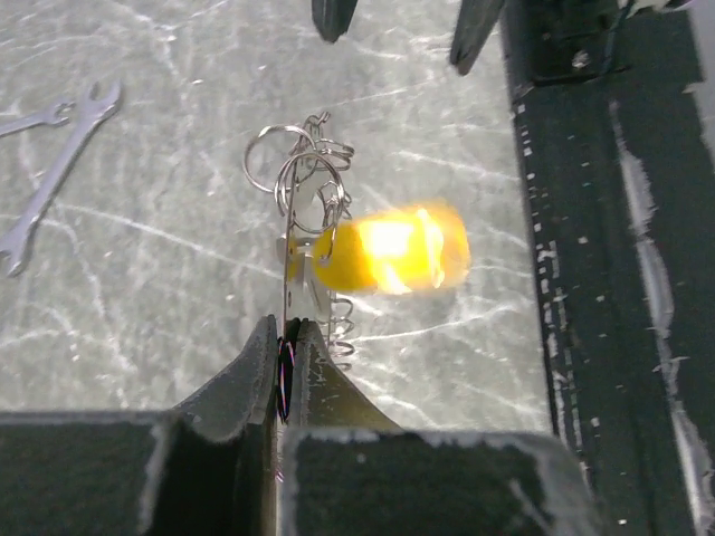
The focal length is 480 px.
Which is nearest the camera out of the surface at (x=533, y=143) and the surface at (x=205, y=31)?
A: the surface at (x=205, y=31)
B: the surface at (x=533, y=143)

B

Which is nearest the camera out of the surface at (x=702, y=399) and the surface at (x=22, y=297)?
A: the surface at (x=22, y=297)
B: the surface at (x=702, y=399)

B

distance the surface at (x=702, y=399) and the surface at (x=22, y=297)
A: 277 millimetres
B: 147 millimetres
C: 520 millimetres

C

